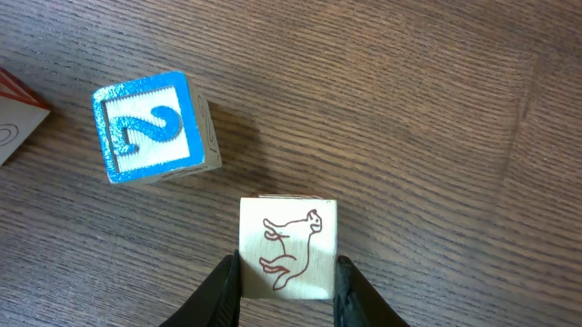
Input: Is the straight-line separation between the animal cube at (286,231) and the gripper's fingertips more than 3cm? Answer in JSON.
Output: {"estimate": false}
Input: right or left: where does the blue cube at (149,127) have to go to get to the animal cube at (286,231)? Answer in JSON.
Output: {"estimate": "right"}
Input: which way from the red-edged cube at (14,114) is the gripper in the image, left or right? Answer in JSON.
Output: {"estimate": "right"}
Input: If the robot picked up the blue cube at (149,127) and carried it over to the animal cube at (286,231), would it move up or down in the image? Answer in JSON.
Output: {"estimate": "down"}
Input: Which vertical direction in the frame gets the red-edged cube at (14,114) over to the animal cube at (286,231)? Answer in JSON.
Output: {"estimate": "down"}
